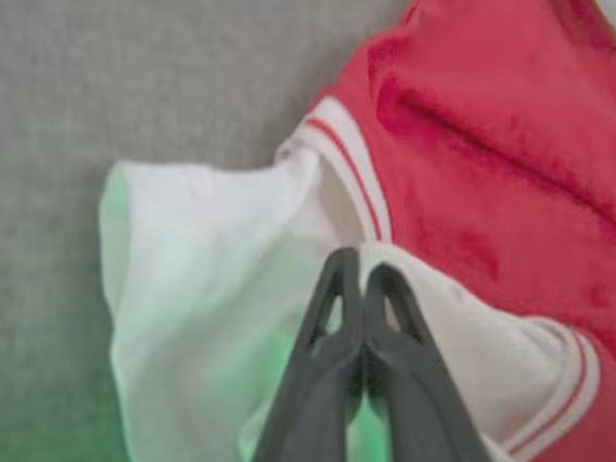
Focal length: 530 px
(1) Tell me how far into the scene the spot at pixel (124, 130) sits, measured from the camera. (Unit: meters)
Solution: 0.143 meters
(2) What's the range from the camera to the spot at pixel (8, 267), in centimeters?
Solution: 11.8 centimeters
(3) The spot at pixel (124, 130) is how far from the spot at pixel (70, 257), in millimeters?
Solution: 38 millimeters
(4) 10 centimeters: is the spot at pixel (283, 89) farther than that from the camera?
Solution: Yes
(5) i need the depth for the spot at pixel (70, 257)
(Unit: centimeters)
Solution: 12.5 centimeters
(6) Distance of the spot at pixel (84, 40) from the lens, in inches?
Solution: 5.8 inches
